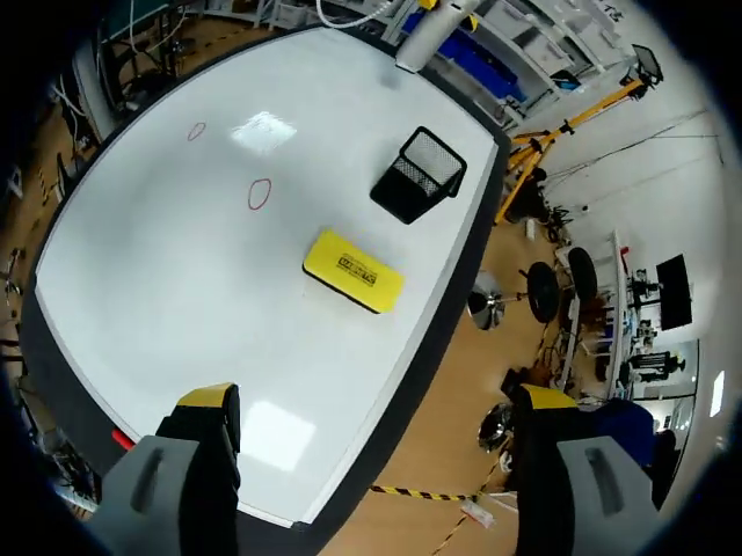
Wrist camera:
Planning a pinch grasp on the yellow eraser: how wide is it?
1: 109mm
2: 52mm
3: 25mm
2
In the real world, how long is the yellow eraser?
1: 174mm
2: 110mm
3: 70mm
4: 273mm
2
